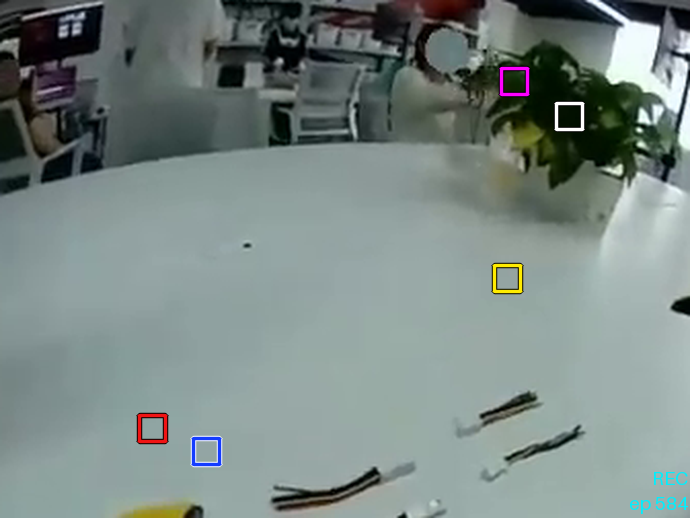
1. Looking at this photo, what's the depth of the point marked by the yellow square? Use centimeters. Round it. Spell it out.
Forty-nine centimetres
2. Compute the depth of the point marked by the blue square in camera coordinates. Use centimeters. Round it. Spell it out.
Twenty-five centimetres
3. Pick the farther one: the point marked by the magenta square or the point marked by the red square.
The point marked by the magenta square
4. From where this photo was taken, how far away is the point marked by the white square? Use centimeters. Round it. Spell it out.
Sixty-four centimetres
